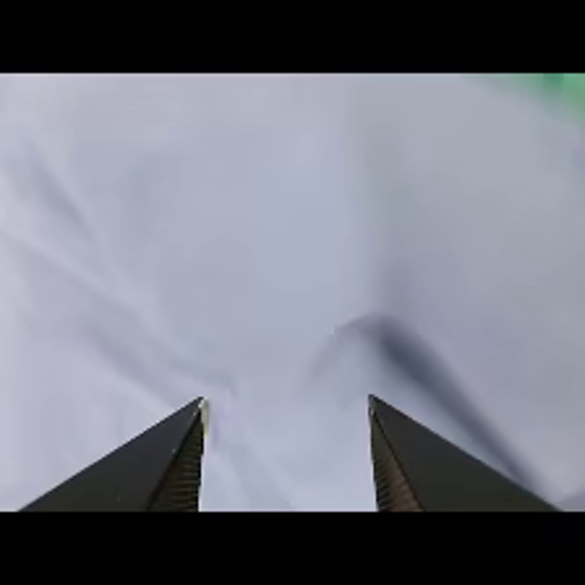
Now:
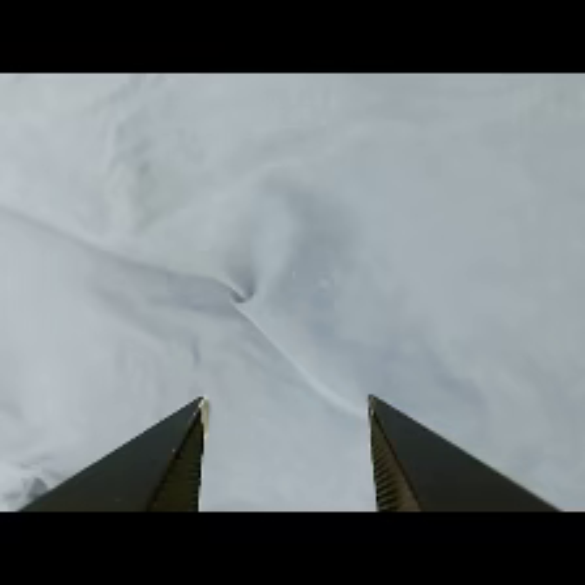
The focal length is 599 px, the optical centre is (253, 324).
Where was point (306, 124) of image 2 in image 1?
[380, 193]
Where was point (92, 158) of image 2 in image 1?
[110, 190]
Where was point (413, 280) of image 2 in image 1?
[491, 390]
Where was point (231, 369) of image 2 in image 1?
[260, 453]
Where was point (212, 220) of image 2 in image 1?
[253, 286]
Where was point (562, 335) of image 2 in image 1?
out of view
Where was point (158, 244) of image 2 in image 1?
[183, 301]
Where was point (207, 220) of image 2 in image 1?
[247, 284]
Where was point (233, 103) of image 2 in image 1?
[292, 154]
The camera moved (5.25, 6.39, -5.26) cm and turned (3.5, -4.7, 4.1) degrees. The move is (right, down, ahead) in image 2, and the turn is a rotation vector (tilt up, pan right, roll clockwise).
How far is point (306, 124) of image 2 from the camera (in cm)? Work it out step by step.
In image 1: (380, 193)
Lens distortion: small
Without the rotation = (380, 193) rotated by (-3.5, 4.7, -4.1) degrees = (422, 218)
Parallax in x = 422 − 306 = 116 px
Pixels from centre = 422 − 253 = 169 px
Depth = (focal length × move right − pixels from centre × move ahead) / parallax = (599 × 5.25 − 169 × (-5.26)) / 116 = (3144.75 − (-888.94)) / 116 = 4033.69 / 116 = 34.8 cm
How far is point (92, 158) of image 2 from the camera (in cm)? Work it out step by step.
In image 1: (110, 190)
Lens distortion: small
Without the rotation = (110, 190) rotated by (-3.5, 4.7, -4.1) degrees = (155, 238)
Parallax in y = 238 − 158 = 80 px
Pixels from centre = 238 − 324 = -86 px
Depth = (focal length × move down − pixels from centre × move ahead) / parallax = (599 × 6.39 − (-86) × (-5.26)) / 80 = (3827.61 − 452.36) / 80 = 3375.25 / 80 = 42.2 cm
